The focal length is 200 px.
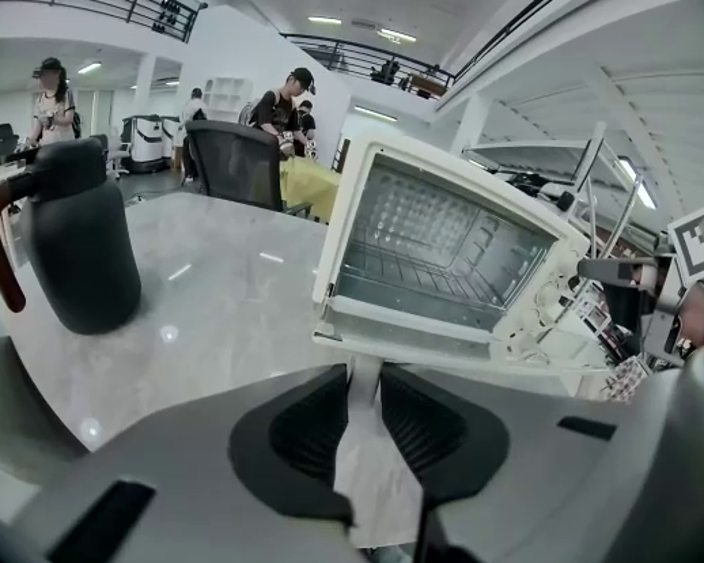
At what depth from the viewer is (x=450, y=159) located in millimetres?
189

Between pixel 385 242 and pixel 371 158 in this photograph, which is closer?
pixel 371 158

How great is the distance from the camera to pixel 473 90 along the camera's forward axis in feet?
5.911

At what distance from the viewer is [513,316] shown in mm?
312

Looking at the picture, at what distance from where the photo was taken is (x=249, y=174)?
71.8 centimetres

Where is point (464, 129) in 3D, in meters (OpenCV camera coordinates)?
(1.447, -1.953, 2.039)

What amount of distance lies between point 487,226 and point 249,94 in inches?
169.08

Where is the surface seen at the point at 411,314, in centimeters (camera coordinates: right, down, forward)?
(9.8, 5.6, 33.1)

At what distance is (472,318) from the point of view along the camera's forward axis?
39.7cm

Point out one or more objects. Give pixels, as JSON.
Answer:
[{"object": "wire rack", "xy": [424, 276]}]

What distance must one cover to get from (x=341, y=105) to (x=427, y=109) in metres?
2.204

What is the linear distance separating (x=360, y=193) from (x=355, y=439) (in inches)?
10.64

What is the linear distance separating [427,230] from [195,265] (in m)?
0.505

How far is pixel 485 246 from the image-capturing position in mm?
416

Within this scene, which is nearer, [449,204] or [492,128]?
[449,204]

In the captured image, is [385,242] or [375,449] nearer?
[375,449]

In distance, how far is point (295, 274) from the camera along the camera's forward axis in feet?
1.292

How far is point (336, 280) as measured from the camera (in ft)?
0.973
